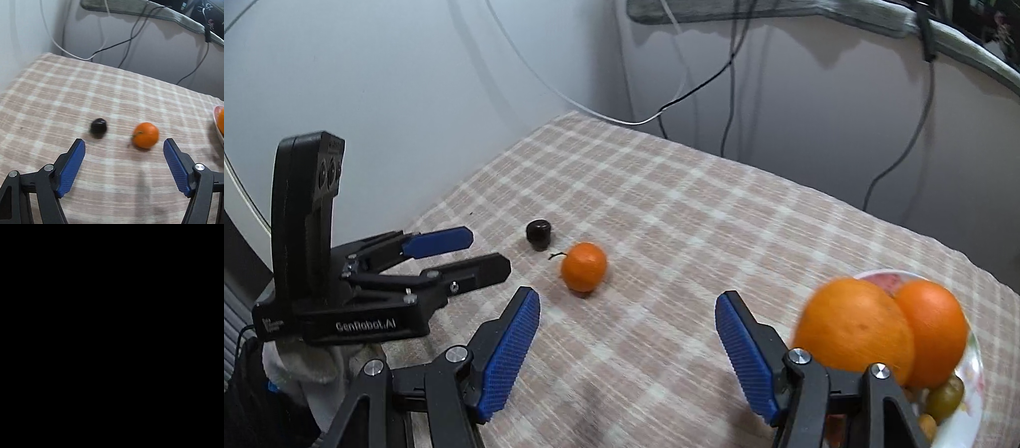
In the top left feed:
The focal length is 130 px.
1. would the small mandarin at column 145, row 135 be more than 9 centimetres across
No
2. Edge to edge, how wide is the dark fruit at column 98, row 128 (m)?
0.023
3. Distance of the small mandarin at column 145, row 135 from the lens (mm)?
175
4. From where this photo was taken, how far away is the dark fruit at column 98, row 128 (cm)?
17.6
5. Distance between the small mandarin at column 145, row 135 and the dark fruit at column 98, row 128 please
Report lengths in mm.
64
